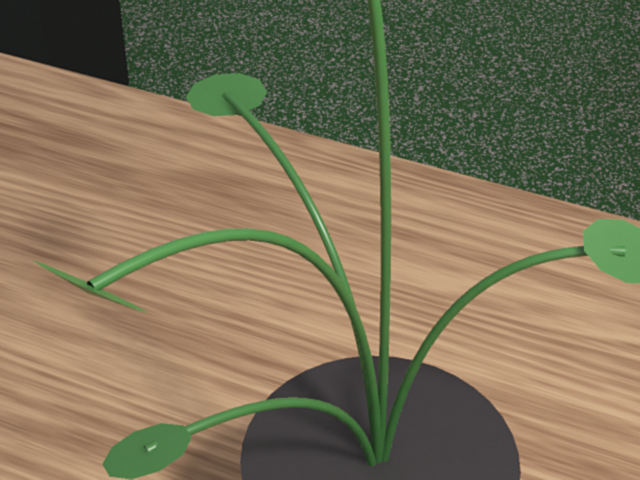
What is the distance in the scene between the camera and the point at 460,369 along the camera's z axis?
72.2cm

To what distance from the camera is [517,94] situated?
79.11 inches

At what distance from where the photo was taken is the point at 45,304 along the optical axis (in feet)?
2.50

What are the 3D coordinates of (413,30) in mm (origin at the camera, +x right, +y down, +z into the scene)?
(169, -378, 2161)

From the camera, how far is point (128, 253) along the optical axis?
0.80 m

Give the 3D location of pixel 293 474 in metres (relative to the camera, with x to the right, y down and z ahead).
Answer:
(-0.012, 0.103, 0.524)

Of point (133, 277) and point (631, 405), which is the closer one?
point (631, 405)

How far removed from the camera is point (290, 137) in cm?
89.8

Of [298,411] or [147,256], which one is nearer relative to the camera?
[147,256]

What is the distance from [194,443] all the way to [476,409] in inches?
7.65

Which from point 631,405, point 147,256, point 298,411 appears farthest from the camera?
point 631,405

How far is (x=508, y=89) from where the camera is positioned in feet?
6.63

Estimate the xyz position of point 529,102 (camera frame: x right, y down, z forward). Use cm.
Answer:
(34.9, -22.9, 199.2)

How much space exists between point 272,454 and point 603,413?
0.815 ft

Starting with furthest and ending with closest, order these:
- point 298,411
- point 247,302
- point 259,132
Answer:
point 247,302
point 298,411
point 259,132

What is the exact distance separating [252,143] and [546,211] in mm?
222

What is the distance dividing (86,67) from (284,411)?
1414 mm

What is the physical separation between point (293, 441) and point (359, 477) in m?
0.04

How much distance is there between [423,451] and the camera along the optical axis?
534mm

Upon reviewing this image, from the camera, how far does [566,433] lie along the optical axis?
68.6cm

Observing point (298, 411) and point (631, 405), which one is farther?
point (631, 405)

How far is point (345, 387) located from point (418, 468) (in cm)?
5.7

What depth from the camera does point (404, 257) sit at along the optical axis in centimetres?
79.8
